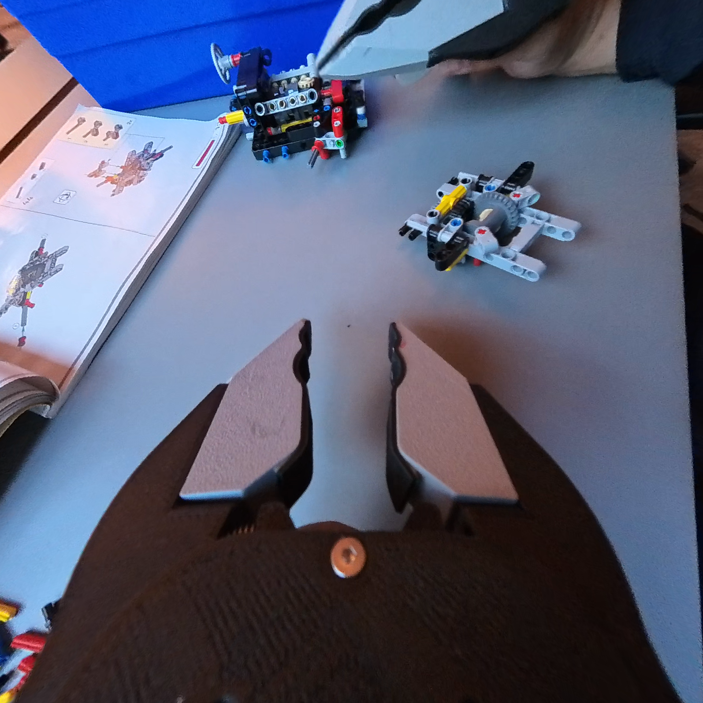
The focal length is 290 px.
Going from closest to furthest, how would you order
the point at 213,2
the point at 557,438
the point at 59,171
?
1. the point at 557,438
2. the point at 213,2
3. the point at 59,171

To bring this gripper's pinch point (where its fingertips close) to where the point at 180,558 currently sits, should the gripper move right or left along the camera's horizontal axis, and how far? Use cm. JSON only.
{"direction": "left", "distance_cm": 3.0}

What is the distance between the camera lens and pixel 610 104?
0.214 meters

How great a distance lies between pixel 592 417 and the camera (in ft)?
0.469

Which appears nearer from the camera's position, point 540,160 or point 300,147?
point 540,160

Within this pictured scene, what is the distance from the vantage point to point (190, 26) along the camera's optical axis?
24.1 centimetres

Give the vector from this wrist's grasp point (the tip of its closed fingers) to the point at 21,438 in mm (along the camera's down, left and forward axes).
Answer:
(69, 203, 29)

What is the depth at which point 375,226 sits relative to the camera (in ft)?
0.674

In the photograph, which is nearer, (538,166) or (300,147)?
(538,166)

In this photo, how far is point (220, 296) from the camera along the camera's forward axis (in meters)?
0.202

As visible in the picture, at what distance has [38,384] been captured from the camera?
17.7 centimetres

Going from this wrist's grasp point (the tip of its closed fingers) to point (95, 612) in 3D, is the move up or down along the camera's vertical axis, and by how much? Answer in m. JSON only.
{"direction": "down", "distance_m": 0.056}

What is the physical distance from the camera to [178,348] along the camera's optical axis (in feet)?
0.627

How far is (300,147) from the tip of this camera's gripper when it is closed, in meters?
0.181

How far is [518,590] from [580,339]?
15.3 cm

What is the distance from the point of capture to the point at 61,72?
36.3 centimetres

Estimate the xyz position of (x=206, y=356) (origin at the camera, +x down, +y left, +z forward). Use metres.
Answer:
(0.003, 0.091, 0.186)

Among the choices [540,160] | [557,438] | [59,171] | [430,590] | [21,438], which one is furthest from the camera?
[59,171]

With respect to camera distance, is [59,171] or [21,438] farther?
[59,171]

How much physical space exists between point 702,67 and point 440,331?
0.236 meters

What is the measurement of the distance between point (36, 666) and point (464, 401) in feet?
0.311

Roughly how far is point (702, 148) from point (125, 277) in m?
1.675

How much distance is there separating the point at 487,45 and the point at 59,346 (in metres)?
0.320

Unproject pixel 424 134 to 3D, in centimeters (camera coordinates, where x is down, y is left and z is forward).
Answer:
(-17.0, -5.7, 23.1)

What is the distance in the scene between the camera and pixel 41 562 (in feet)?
0.504

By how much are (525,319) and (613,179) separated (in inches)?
4.73

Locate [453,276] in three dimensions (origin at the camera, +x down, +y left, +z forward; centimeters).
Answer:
(-4.6, -6.3, 18.2)
